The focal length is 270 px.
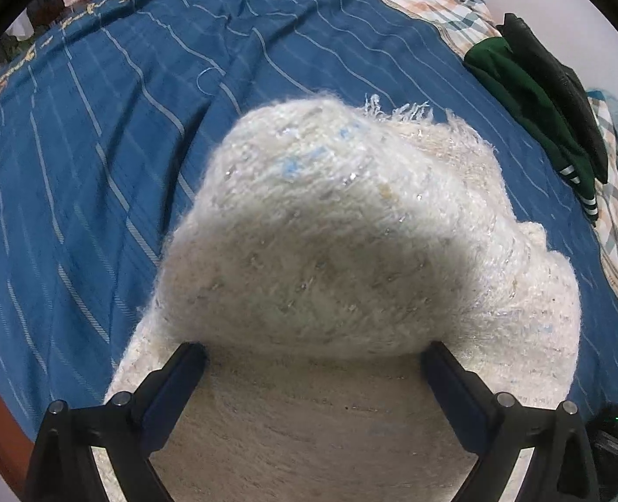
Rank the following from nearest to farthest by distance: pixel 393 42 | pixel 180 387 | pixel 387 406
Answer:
pixel 180 387
pixel 387 406
pixel 393 42

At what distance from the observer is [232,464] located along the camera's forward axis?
88mm

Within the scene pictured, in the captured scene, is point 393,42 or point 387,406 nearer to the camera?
point 387,406

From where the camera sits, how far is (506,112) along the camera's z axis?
0.286 m

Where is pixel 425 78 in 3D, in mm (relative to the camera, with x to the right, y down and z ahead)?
(135, -205, 244)

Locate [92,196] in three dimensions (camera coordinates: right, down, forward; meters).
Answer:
(-0.152, -0.041, 0.139)

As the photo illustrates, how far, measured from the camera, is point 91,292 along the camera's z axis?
12.6cm

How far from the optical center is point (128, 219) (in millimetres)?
144

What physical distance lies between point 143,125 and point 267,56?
0.128 metres

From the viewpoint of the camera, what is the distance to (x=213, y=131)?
6.67 inches

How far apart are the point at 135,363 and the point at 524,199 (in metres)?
0.353

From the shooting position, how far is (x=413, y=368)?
0.334ft

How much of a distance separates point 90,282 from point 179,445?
113 millimetres

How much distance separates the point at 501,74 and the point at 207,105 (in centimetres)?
43.2

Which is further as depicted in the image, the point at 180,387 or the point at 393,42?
the point at 393,42

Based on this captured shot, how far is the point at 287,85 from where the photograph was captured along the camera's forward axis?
194mm

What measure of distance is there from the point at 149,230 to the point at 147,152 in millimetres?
63

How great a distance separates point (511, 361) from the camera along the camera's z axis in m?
0.101

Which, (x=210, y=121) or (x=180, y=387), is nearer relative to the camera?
(x=180, y=387)

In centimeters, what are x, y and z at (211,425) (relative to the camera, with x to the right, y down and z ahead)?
(-4.2, 7.5, 9.2)

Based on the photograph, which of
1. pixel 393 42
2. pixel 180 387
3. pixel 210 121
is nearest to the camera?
pixel 180 387

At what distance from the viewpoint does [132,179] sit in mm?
151

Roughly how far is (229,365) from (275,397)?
0.023m
